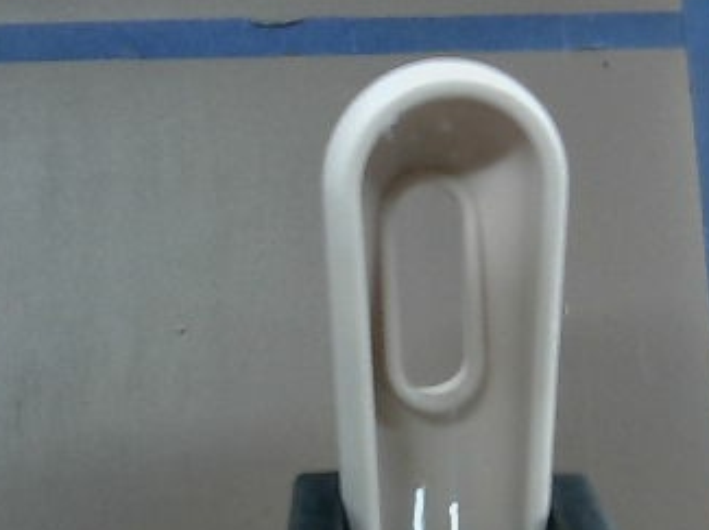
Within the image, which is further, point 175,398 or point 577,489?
point 175,398

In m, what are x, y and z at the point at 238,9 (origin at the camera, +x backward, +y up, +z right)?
(-0.261, 0.065, -0.029)

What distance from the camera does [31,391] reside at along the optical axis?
0.244 metres

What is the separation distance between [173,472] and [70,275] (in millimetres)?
54

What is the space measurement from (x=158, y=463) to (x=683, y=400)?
12.9 cm

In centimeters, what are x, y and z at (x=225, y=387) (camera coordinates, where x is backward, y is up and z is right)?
(-24.7, -3.0, -3.1)

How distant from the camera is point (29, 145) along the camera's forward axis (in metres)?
0.253

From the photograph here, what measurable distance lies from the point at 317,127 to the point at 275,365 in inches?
2.38

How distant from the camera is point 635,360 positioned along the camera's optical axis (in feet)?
0.827

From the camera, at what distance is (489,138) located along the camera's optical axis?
0.142 meters

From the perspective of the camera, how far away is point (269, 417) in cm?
24.6

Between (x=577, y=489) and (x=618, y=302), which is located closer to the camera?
(x=577, y=489)

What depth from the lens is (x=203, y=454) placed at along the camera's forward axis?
244 mm

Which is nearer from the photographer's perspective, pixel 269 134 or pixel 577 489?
pixel 577 489

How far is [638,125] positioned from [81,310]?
14.7 cm

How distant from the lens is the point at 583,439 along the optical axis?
0.248 m

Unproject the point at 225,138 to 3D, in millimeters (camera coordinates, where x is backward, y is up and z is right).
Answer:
(-256, 32, -32)

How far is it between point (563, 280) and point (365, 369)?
124 mm

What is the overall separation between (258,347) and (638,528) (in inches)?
4.02

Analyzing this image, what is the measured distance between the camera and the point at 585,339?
0.827ft

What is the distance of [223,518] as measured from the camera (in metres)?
0.242
